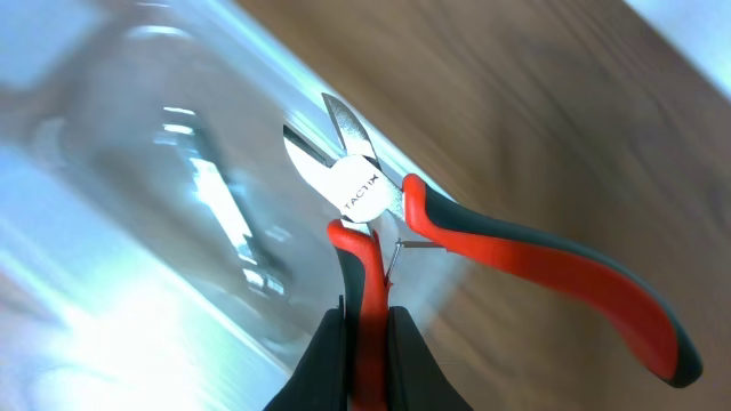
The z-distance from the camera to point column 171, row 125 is 30.0 cm.
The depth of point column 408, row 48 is 32.3 cm.
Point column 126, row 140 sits 29.7 cm from the camera.
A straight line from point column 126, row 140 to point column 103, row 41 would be 8.6 cm long.
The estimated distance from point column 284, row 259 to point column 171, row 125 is 14.3 cm.
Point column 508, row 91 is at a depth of 32.8 cm.
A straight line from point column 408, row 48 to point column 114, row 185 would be 26.9 cm long.
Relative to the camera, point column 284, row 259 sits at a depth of 30.2 cm.
